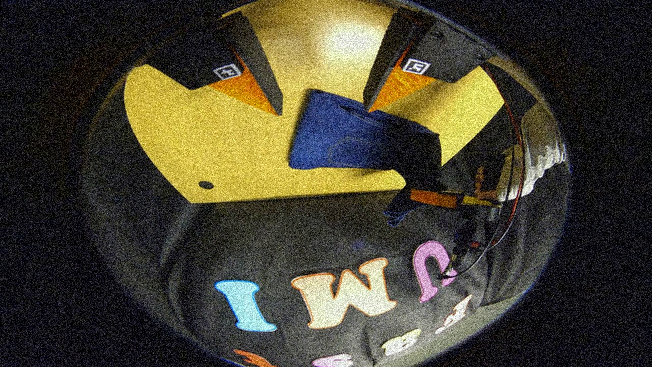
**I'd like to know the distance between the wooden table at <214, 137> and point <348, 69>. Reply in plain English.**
The wooden table at <214, 137> and point <348, 69> sit about 32.7 centimetres from each other.

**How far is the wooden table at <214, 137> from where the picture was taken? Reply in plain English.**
Looking through the camera, the wooden table at <214, 137> is about 29.8 centimetres away.

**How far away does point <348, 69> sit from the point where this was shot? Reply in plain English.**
From the lens, point <348, 69> is about 23.5 centimetres away.

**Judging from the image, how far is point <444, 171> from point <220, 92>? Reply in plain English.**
Measured point to point, point <444, 171> and point <220, 92> are 123.4 centimetres apart.

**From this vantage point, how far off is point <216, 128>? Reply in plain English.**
In this image, the depth of point <216, 128> is roughly 27.9 centimetres.

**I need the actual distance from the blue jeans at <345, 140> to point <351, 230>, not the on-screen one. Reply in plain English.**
The 3D distance between the blue jeans at <345, 140> and point <351, 230> comes to 39.7 centimetres.

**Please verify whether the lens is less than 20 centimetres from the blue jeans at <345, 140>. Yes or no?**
No

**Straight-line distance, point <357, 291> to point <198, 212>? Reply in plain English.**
Straight-line distance, point <357, 291> to point <198, 212>: 69.5 centimetres.

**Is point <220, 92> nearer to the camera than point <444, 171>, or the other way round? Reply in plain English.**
Checking point <444, 171> against point <220, 92>, the one with less depth is point <220, 92>.

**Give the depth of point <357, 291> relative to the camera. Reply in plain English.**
Seen from the camera, point <357, 291> lies at a depth of 45.1 centimetres.

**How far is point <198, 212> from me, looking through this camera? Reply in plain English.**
Looking through the camera, point <198, 212> is about 49.2 centimetres away.

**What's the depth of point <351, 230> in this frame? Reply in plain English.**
The range from the camera to point <351, 230> is 59.3 centimetres.

